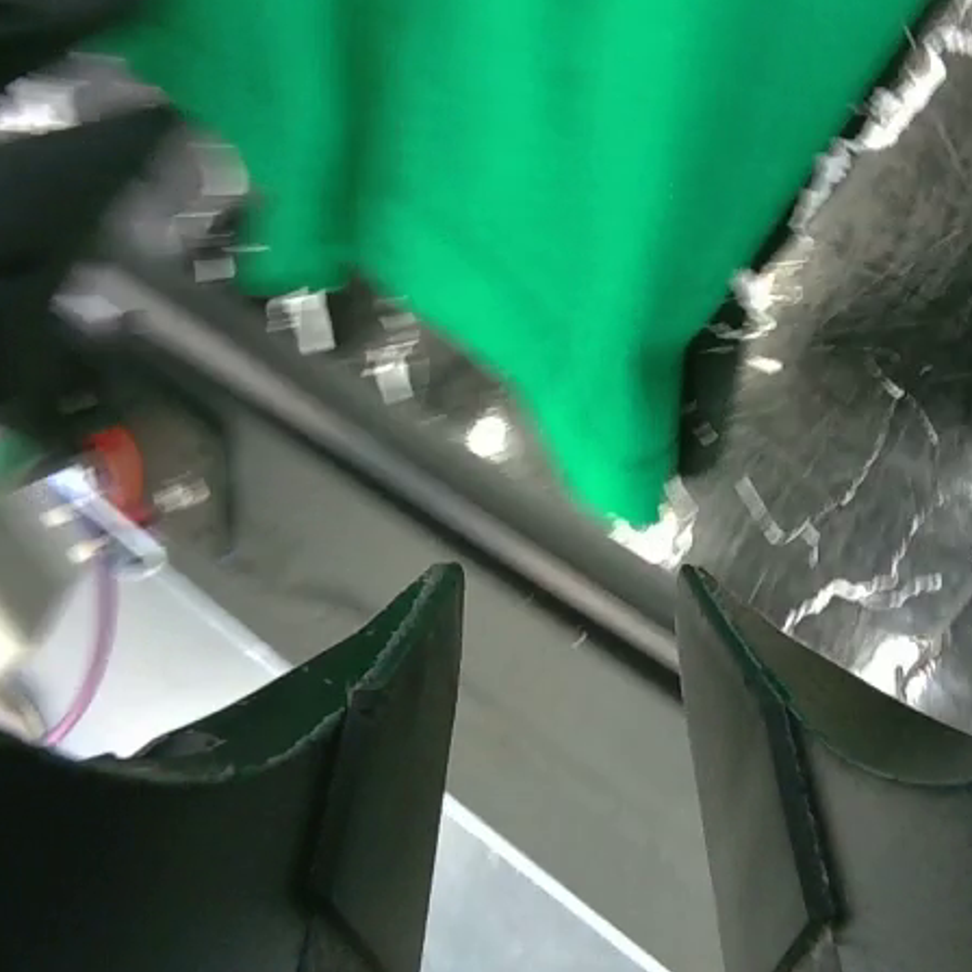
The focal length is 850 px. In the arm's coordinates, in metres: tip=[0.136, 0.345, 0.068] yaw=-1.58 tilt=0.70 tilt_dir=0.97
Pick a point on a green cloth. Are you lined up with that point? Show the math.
Green cloth: pixel (547, 142)
Spot straight below the gripper: (724, 453)
Gap right in the picture ~ -0.041 m
Gap up in the picture ~ 0.066 m
Picture right, in the arm's axes = (cos(yaw), sin(yaw)) = (cos(-1.58), sin(-1.58)) = (-0.009, -1.000)
Picture up, in the arm's axes = (-sin(yaw), cos(yaw)) = (1.000, -0.009)
Move = gap right * picture right + gap up * picture up = -0.041 * (-0.009, -1.000) + 0.066 * (1.000, -0.009) = (0.066, 0.040) m
New position = tip + move = (0.136, 0.345) + (0.066, 0.040) = (0.202, 0.385) m
Distance to move = sqrt(0.066**2 + 0.040**2) = 0.077 m
Lined up (within 0.02 m)? 0.077 >= 0.02, so no
